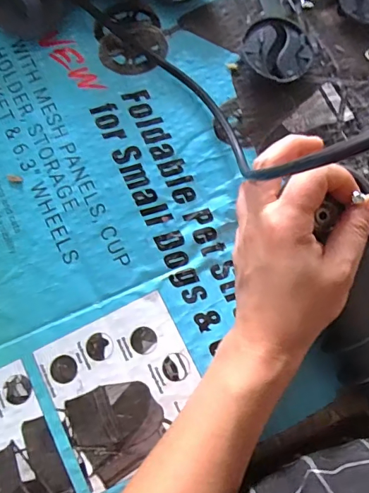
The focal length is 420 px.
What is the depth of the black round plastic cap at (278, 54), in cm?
33.6
